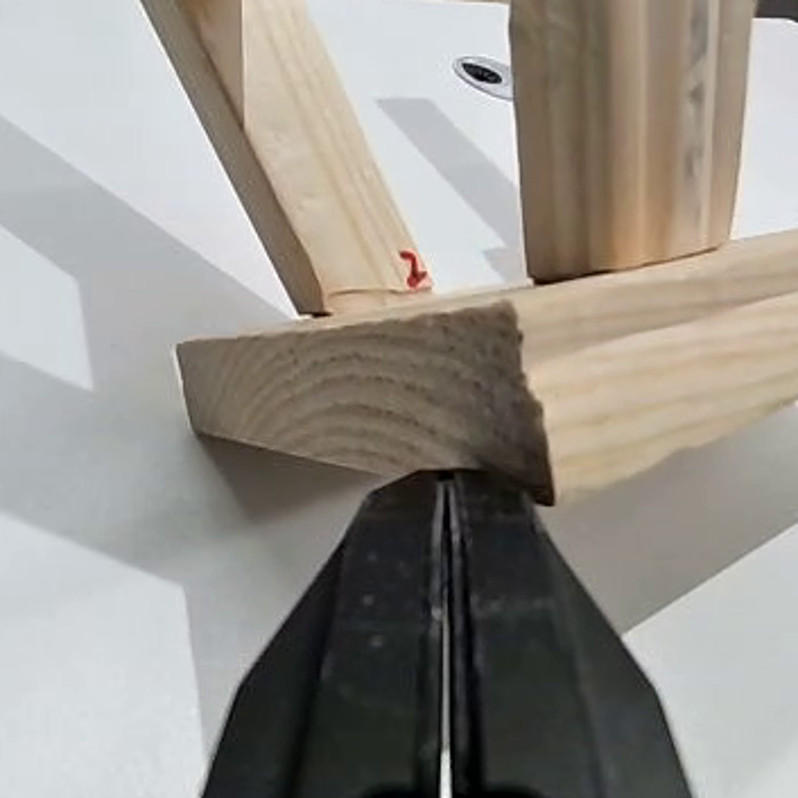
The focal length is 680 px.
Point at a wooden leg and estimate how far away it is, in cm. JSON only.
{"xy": [631, 1], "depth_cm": 8.8}
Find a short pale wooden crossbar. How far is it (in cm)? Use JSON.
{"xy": [658, 333], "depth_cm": 9.1}
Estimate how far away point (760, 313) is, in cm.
10.2
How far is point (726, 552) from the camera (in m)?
0.222
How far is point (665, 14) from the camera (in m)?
0.089
